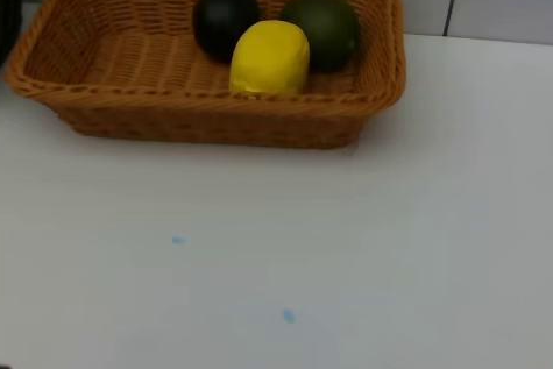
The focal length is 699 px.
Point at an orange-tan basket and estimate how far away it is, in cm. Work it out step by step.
Pixel: (207, 121)
Edges: (15, 47), (405, 61)
Size in pixels = sqrt((405 - 15)^2 + (61 - 47)^2) = 390 px
Actual size: about 29.3 cm
Distance from the camera = focal length * actual size / size in pixels = 699 * 29.3 / 390 = 52.5 cm
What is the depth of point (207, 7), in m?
0.580
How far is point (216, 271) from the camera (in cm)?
46.7
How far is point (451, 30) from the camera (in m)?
0.656
